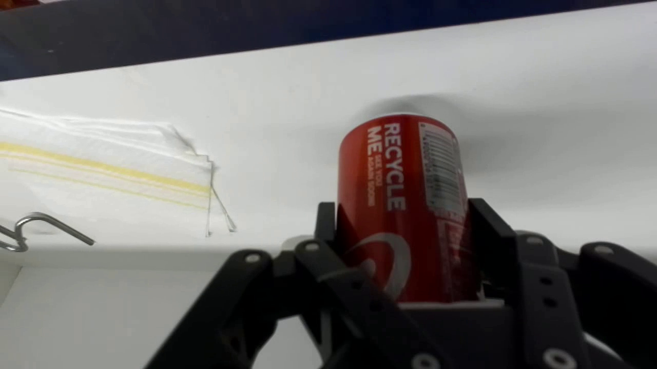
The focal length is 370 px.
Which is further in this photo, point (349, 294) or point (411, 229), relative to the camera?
point (411, 229)

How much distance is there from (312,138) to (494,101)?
0.10m

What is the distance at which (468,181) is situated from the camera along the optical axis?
0.24m

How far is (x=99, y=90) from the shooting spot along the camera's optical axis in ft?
0.66

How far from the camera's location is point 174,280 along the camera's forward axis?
477mm

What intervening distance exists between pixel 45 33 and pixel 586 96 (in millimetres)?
294

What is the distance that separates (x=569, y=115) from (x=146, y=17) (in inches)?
8.96

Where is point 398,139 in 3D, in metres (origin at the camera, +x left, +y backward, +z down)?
(-0.027, -0.151, -0.016)

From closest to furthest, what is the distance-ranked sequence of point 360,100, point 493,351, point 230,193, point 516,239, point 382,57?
1. point 493,351
2. point 516,239
3. point 382,57
4. point 360,100
5. point 230,193

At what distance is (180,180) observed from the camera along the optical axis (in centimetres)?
27.6

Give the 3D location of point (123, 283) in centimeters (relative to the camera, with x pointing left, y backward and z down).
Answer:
(27.2, -49.0, 13.6)

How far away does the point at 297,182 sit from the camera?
0.27 m

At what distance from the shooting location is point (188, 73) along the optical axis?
7.25 inches

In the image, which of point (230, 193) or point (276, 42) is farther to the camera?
point (230, 193)

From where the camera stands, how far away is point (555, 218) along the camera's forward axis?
275 millimetres

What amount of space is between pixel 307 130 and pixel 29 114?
0.547 feet

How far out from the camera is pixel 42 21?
0.757 feet
